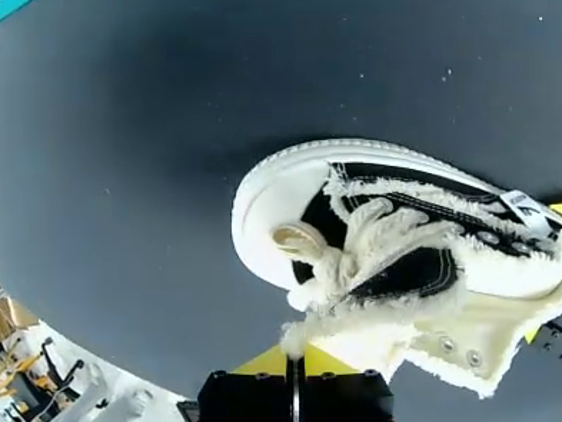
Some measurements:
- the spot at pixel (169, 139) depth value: 22.1cm
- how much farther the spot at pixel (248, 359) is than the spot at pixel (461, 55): 9.5cm
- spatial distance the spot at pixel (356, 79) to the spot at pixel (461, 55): 7.9cm
